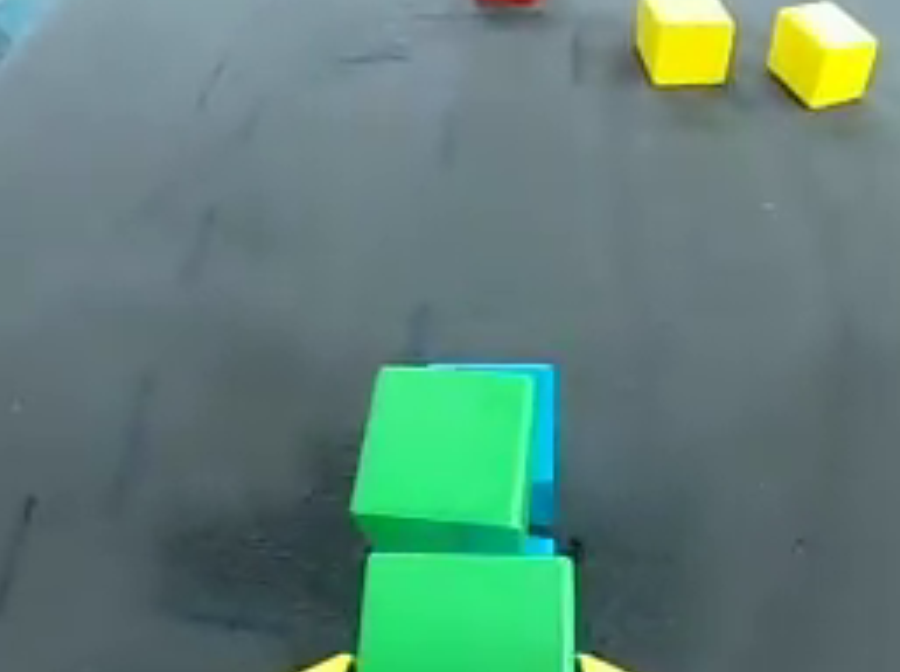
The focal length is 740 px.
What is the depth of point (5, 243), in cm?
26.6
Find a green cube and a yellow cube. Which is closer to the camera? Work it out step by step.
Green cube: pixel (464, 635), depth: about 10.0 cm
Yellow cube: pixel (821, 47), depth: about 23.1 cm
Comparison: 10.0 < 23.1
Answer: green cube
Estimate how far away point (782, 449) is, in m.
0.186
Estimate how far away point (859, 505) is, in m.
0.174
